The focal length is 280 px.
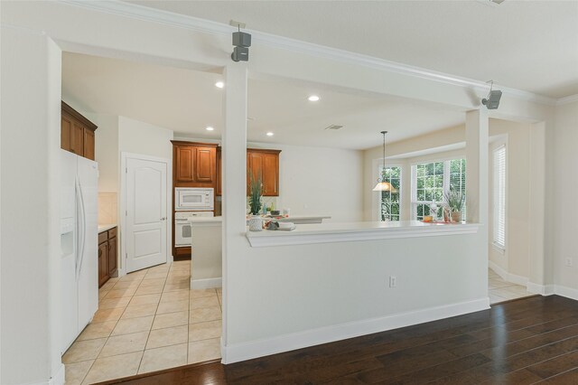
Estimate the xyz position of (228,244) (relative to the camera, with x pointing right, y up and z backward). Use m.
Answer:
(-0.49, -0.42, -2.28)

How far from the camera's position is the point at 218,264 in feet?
13.7

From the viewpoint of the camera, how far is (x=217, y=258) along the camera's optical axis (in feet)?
13.7

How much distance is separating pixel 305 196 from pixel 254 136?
7.40 ft

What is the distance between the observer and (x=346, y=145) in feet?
24.1

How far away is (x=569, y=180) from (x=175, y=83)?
526 centimetres

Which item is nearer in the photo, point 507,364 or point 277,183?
point 507,364

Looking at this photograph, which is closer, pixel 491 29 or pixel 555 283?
pixel 491 29

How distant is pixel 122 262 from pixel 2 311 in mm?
3130

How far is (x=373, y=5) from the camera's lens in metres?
2.00

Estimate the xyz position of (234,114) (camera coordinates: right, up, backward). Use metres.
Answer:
(-0.45, 0.64, -2.30)

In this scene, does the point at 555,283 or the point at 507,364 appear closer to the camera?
the point at 507,364

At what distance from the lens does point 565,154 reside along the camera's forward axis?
12.5ft

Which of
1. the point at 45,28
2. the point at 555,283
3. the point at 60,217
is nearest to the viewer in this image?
the point at 45,28

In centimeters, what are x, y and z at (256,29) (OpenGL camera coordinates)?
(-27, 133, -228)

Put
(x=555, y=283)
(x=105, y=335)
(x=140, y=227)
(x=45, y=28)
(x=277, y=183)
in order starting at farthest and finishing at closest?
(x=277, y=183)
(x=140, y=227)
(x=555, y=283)
(x=105, y=335)
(x=45, y=28)

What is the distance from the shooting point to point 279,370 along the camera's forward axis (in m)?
2.16

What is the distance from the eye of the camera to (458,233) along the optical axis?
10.5 feet

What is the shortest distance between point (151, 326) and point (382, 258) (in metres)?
2.47

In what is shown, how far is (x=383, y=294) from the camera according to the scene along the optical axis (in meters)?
2.84

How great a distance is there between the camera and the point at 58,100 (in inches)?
79.2

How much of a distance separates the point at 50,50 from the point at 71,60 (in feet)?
3.67

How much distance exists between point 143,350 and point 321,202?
19.1 ft
